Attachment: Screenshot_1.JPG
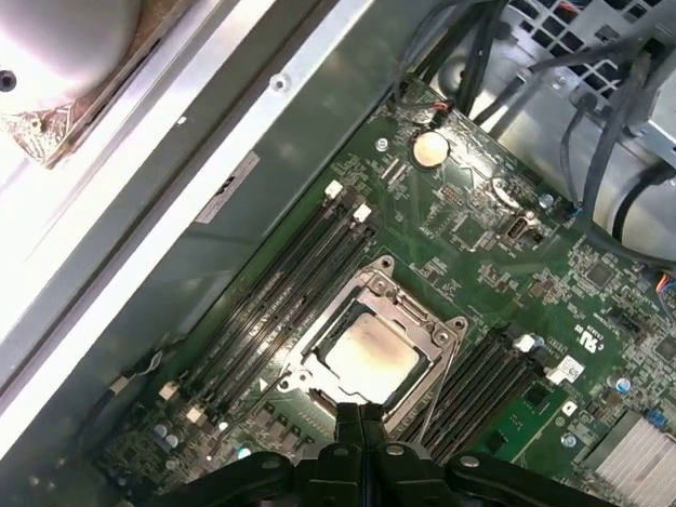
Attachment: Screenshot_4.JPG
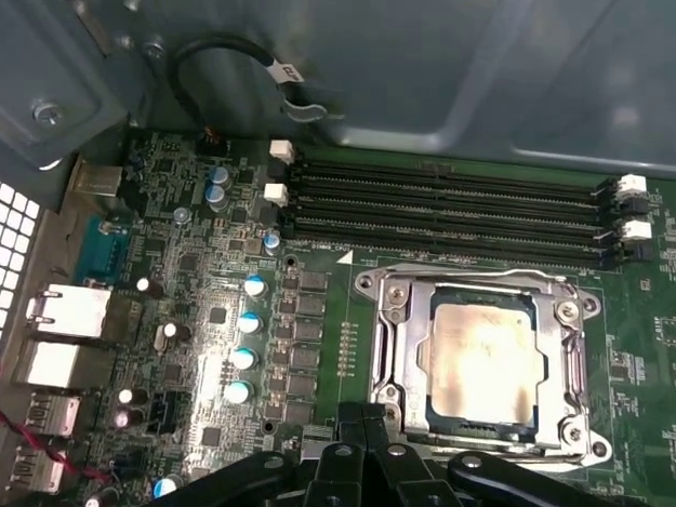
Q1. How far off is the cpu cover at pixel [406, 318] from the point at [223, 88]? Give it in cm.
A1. 11.6

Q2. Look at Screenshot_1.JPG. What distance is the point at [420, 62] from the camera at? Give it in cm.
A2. 26.3

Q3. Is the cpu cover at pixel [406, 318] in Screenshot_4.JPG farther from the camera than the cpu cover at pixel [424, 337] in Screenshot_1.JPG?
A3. no

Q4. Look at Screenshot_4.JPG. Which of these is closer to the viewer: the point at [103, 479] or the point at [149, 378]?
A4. point at [103, 479]

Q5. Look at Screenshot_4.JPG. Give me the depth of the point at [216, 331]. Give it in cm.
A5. 17.2

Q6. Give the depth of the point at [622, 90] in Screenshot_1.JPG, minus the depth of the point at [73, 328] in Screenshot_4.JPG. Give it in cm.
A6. 4.1

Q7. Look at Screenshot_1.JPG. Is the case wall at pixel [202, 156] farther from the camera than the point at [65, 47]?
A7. no

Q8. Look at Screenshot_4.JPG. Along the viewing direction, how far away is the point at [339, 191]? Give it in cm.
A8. 18.8

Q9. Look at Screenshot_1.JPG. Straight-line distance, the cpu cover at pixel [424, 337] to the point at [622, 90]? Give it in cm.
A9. 15.1

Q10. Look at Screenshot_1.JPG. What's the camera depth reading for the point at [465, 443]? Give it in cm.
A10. 24.8

